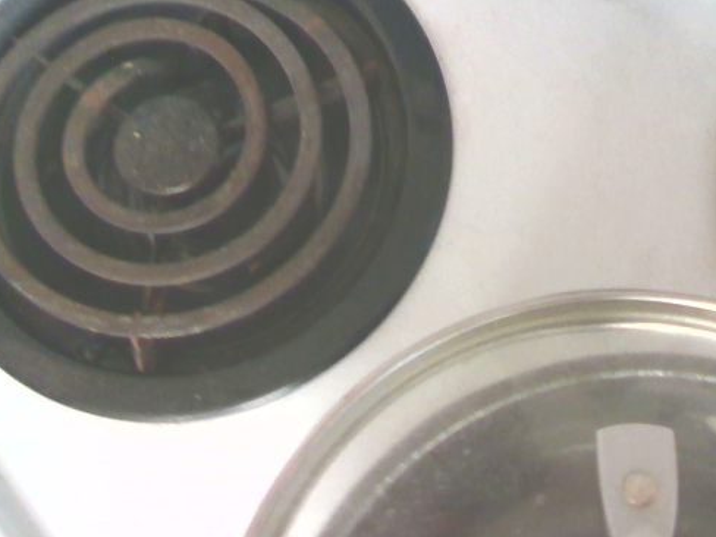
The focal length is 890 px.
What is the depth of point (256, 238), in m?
0.283
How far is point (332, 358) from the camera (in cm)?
28.3
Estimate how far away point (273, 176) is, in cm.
29.4
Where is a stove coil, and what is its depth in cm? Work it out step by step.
Position in the image: (162, 138)
Edges: (3, 280), (333, 29)
Span in the image = sqrt((333 - 3)^2 + (280 - 29)^2) = 415 px
True span: about 13.5 cm
Distance from the camera = focal length * true span / span in the image = 890 * 13.5 / 415 = 29.0 cm
